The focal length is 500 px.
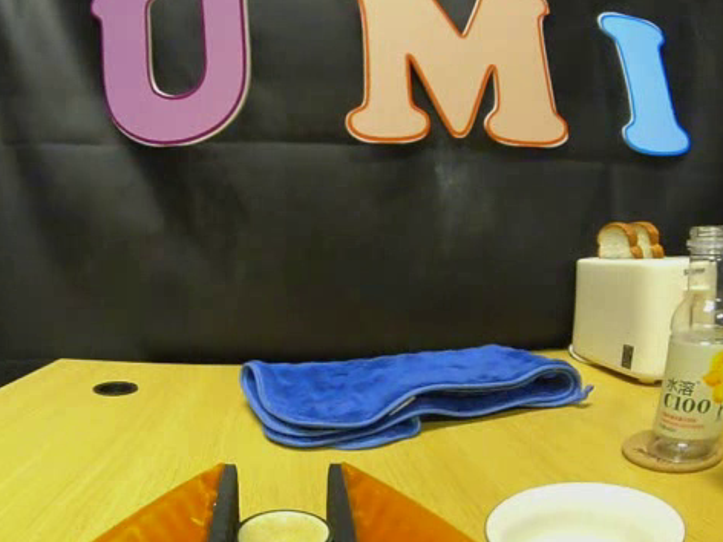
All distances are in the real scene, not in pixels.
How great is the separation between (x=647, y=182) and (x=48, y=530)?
88.8cm

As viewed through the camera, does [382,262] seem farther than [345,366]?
Yes

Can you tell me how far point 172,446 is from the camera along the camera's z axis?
365 millimetres

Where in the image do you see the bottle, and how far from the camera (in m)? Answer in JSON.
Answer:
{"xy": [696, 355], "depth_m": 0.285}

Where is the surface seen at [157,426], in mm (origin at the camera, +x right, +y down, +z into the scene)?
(-185, 168, 408)

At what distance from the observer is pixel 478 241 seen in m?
0.69

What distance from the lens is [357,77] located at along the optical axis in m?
0.63

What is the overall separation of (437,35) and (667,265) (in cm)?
46.8

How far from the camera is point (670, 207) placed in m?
0.71

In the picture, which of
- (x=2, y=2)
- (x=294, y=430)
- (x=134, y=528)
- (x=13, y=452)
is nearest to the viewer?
(x=134, y=528)

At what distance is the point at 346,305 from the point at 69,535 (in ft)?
1.66

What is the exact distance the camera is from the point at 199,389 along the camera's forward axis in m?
0.54

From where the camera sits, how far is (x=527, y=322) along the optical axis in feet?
2.34

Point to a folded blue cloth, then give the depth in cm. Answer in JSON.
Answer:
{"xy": [402, 394], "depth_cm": 43.2}

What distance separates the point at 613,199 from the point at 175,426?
2.327 ft

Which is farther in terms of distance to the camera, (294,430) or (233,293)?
(233,293)

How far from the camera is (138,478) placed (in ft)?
0.96

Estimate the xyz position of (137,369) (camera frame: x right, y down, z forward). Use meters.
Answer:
(-0.305, 0.159, 0.613)

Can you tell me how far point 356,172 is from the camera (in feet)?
2.14

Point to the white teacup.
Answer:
(585, 530)
